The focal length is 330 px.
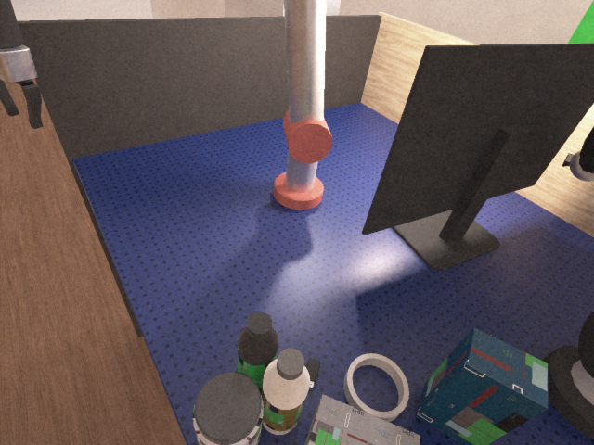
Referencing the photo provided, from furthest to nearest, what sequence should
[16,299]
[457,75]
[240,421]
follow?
[16,299] → [457,75] → [240,421]

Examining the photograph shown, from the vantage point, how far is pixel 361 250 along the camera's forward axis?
72.0cm

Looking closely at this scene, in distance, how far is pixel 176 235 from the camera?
0.69m

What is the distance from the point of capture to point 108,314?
1.49m

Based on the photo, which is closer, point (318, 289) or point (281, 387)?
point (281, 387)

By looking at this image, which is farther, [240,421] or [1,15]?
[1,15]

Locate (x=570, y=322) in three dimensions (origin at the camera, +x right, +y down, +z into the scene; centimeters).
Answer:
(52.6, 19.2, 64.2)

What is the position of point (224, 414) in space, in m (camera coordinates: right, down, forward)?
(-0.079, 0.209, 0.363)

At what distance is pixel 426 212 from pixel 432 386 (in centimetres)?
33.3

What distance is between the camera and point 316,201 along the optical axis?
796 millimetres

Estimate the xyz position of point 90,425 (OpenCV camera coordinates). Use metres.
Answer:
(-0.727, 0.714, 1.175)

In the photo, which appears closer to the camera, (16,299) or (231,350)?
(231,350)

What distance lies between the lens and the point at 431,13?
223.9 centimetres

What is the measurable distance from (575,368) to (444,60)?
50.6 cm

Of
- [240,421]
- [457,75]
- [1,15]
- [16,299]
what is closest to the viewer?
[240,421]

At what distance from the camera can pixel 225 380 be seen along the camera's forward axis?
15.33 inches

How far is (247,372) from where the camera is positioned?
441mm

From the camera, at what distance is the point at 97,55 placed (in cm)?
74.2

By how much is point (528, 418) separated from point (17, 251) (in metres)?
2.12

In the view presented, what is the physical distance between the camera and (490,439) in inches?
16.71

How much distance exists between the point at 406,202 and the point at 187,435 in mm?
499

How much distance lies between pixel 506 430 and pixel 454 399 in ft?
0.21

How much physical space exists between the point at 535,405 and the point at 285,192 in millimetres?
578
